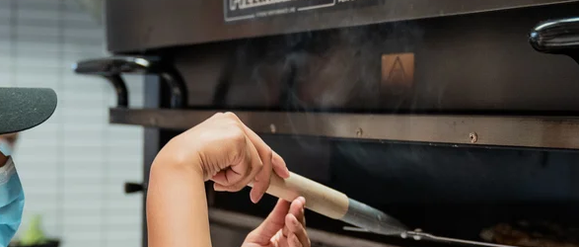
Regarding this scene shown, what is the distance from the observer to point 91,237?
4981 mm

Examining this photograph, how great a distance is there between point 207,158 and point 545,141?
1.14ft

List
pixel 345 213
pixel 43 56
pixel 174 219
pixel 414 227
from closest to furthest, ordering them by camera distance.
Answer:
pixel 174 219
pixel 345 213
pixel 414 227
pixel 43 56

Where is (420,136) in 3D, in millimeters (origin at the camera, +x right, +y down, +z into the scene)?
(152, 16, 1063)

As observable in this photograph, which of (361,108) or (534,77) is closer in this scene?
(534,77)

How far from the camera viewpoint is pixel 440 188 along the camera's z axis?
5.32ft

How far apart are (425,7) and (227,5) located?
42cm

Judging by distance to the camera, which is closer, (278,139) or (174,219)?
(174,219)

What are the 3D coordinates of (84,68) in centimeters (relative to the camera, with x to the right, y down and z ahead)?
(-38, -10, 166)

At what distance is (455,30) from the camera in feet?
3.74

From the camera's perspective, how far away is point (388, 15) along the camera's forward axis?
1091 millimetres

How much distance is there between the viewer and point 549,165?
179cm

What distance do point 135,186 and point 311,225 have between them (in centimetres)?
43

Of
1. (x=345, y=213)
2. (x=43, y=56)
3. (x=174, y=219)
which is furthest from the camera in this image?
(x=43, y=56)

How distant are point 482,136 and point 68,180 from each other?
417cm

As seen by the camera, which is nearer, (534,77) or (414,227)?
(534,77)

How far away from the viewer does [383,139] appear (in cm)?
113

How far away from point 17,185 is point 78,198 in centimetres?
385

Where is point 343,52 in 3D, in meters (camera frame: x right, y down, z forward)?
(0.08, -0.10, 1.29)

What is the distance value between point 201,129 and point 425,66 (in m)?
0.33

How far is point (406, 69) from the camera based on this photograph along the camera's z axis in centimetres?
120

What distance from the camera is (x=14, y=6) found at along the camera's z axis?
15.6 feet

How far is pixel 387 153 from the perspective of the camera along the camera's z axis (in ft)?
4.89
